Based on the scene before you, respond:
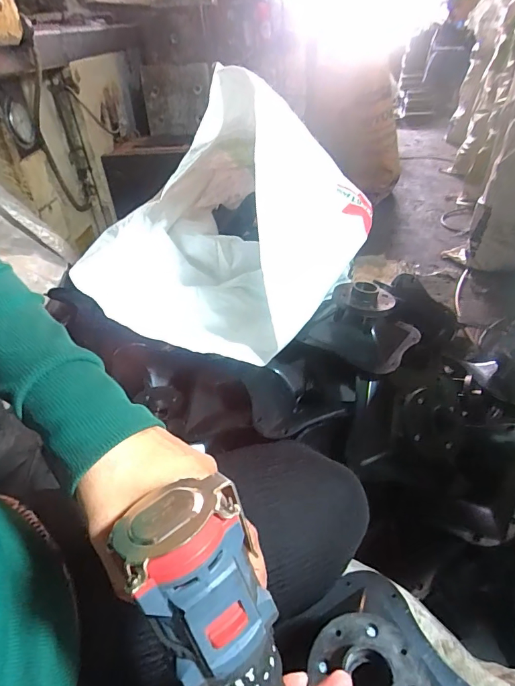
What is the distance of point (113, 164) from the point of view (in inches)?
57.11

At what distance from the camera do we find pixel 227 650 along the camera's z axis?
192mm

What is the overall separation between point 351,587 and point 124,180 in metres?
1.455

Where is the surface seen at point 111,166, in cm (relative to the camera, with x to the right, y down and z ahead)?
(-50.5, -61.2, 145.4)

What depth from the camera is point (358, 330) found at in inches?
26.50

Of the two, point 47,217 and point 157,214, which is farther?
point 47,217

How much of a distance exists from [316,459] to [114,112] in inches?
60.37

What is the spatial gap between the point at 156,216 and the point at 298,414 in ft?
1.660

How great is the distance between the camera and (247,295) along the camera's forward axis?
73.0cm

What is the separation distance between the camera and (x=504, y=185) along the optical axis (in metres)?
1.473

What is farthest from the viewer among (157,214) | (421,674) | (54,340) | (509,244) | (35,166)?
(509,244)

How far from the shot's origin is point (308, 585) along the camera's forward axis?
1.394 ft

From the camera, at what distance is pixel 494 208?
1497 mm

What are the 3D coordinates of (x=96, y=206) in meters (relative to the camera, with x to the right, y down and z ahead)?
(-0.561, -0.477, 1.462)

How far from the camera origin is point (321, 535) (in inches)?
17.32

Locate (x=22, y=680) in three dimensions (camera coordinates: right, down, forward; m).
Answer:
(-0.137, 0.197, 0.245)

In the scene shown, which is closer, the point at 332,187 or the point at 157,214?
the point at 332,187

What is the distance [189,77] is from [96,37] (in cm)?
35.7

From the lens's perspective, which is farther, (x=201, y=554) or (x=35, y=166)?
(x=35, y=166)

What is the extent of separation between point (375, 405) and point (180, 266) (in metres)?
0.432

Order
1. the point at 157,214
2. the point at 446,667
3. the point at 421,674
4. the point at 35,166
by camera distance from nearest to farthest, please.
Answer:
the point at 421,674 → the point at 446,667 → the point at 157,214 → the point at 35,166

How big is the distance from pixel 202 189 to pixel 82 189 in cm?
64.6

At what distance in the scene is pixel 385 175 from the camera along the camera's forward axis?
6.485ft
